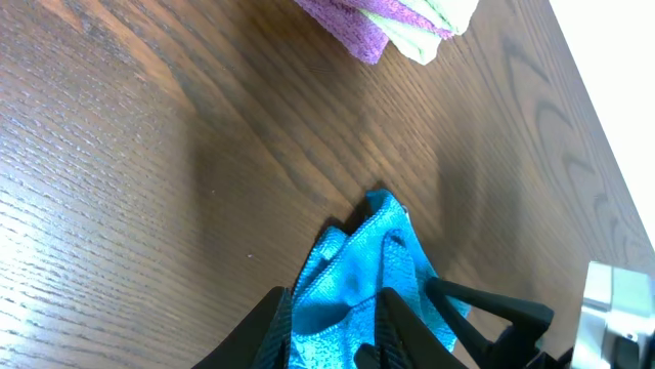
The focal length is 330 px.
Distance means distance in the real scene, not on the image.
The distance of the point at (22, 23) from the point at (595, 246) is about 70 cm.
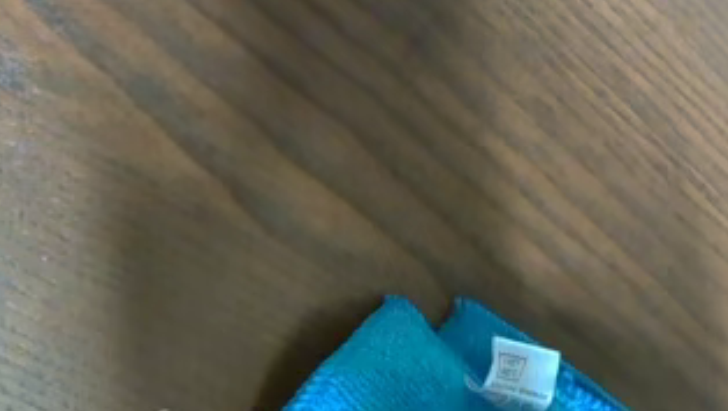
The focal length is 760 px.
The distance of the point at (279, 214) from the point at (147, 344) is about 5 cm.
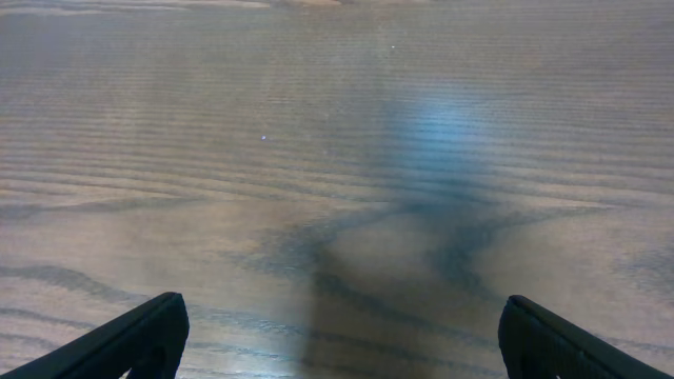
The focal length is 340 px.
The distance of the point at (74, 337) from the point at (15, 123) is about 19 cm.
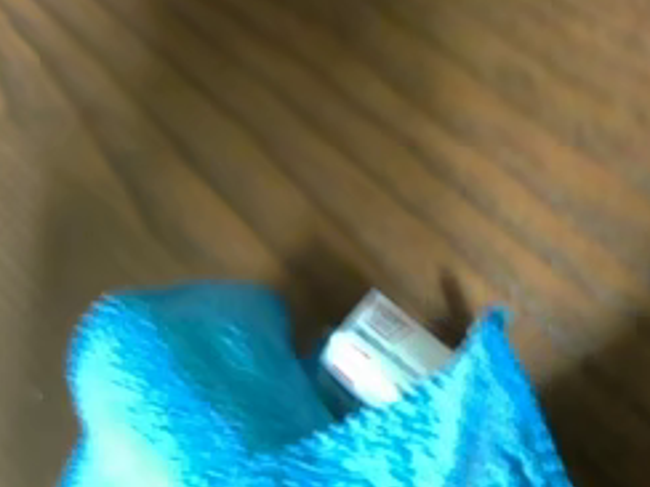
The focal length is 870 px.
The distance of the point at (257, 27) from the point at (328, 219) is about 6 cm.
